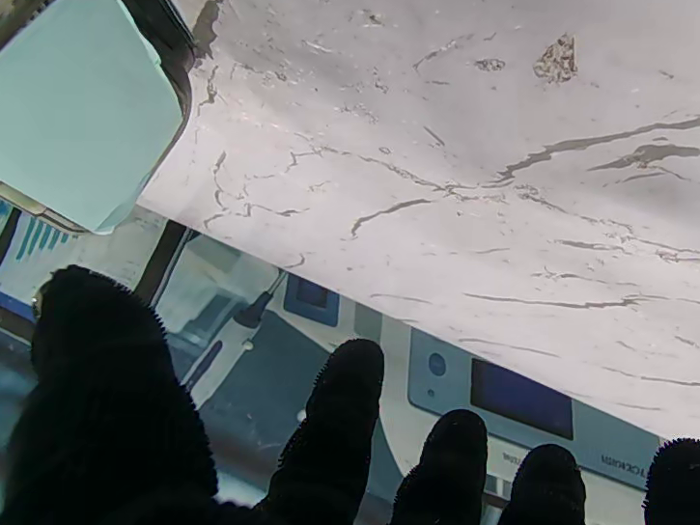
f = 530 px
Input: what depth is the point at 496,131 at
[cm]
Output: 15.5cm
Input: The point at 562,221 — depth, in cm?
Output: 18.1cm
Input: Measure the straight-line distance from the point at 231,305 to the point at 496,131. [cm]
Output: 68.6cm
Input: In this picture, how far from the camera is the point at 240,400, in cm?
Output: 72.1cm
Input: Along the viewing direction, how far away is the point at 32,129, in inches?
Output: 6.2in
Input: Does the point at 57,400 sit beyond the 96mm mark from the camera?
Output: Nope
